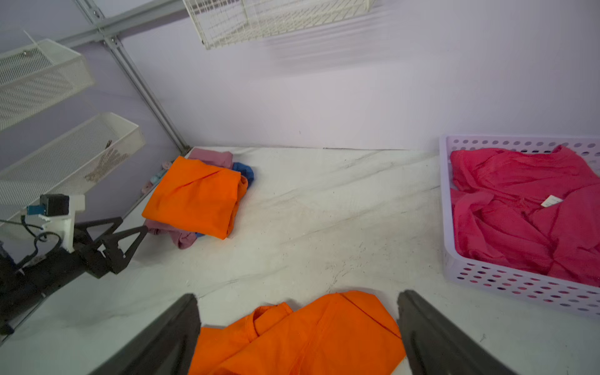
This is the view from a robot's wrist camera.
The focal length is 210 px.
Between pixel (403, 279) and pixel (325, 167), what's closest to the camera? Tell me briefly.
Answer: pixel (403, 279)
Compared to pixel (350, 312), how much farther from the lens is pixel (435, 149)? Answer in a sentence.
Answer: My estimate is 19.7 centimetres.
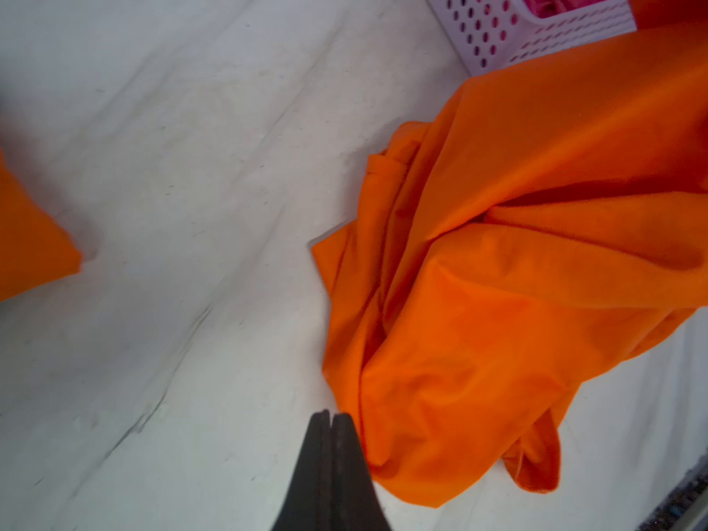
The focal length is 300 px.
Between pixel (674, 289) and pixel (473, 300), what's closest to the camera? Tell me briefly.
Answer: pixel (674, 289)
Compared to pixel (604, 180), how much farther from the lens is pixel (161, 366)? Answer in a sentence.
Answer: My estimate is 5.9 centimetres.
